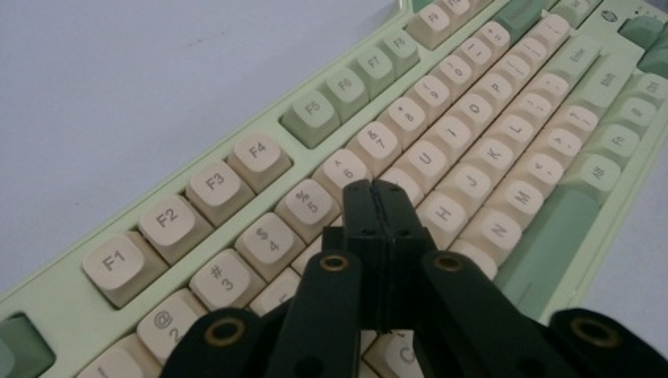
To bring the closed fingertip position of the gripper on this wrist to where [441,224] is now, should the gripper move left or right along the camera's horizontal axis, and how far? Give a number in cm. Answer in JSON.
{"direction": "right", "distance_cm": 3.0}

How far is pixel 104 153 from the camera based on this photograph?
164 mm

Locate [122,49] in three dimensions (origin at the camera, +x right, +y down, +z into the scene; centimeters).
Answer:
(-12.2, -8.1, 19.6)

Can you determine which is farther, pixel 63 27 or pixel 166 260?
pixel 63 27

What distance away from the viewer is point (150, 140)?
16.8 cm

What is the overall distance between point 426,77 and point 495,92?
0.114 feet

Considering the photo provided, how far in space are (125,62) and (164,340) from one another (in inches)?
6.48

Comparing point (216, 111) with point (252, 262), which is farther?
point (216, 111)

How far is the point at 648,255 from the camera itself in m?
0.157

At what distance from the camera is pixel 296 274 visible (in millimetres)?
113

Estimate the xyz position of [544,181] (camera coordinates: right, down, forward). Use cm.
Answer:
(8.5, -0.3, 13.8)

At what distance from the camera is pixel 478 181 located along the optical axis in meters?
0.135

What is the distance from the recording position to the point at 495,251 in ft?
0.402

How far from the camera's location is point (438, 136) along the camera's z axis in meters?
0.142

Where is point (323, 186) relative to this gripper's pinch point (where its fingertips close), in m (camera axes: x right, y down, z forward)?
(-0.013, -0.008, 0.012)

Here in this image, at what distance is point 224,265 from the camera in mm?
108

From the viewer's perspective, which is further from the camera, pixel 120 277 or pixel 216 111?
pixel 216 111

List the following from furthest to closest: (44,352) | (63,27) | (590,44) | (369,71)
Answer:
(63,27) > (590,44) > (369,71) > (44,352)

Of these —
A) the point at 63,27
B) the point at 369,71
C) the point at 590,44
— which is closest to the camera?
the point at 369,71

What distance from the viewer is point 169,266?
11.4 cm

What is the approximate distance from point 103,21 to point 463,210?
232 mm

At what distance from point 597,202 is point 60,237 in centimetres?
22.4

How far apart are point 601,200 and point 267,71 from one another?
0.571 ft

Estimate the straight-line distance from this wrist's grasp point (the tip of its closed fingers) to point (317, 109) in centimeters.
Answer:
4.8

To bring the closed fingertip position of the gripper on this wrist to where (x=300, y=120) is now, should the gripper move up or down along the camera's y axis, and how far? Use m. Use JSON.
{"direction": "up", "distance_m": 0.034}

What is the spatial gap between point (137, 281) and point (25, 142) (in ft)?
0.384

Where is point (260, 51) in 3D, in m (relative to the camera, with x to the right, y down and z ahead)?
(-0.044, -0.082, 0.203)
